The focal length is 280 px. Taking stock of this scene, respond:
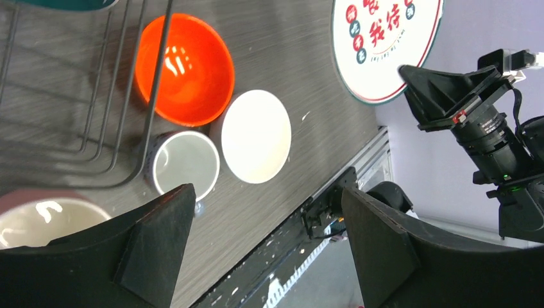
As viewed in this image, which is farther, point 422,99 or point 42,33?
point 422,99

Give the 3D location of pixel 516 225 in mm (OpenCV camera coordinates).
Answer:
(315, 91, 354)

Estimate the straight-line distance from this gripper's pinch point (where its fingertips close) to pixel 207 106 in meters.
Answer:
0.20

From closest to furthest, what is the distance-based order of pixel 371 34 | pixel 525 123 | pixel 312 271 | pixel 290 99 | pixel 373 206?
pixel 373 206 → pixel 371 34 → pixel 525 123 → pixel 290 99 → pixel 312 271

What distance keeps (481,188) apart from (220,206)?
2.200 feet

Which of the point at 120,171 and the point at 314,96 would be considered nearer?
the point at 120,171

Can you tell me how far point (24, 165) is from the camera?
0.24 meters

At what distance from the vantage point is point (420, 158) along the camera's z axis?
0.76 metres

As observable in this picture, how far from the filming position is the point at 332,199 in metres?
0.58

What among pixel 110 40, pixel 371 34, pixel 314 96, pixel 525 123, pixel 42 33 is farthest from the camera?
pixel 314 96

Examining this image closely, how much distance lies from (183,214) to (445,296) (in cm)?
10.6

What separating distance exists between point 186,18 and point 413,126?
2.137 feet

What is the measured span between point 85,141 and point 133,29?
5.02 inches

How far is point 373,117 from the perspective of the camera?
72.0cm

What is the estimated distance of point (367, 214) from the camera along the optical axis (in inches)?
4.24

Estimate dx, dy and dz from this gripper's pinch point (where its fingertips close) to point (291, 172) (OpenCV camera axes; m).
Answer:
(0.038, 0.013, 0.352)

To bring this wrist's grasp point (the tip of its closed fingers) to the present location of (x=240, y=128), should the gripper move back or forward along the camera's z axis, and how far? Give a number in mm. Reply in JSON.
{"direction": "forward", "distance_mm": 204}

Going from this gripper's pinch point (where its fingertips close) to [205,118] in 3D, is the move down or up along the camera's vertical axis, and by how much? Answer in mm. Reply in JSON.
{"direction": "up", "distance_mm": 58}

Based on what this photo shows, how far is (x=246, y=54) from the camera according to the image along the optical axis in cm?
40.6

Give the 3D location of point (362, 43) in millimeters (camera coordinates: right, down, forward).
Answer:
(99, -121, 300)

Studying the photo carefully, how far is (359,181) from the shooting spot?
2.250 feet

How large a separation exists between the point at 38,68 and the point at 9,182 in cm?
10.2

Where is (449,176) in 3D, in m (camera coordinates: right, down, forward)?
(0.471, 0.056, 0.729)

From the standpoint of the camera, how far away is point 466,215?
0.75 meters

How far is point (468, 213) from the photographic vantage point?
0.74 metres

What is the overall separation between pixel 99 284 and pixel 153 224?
0.03 meters
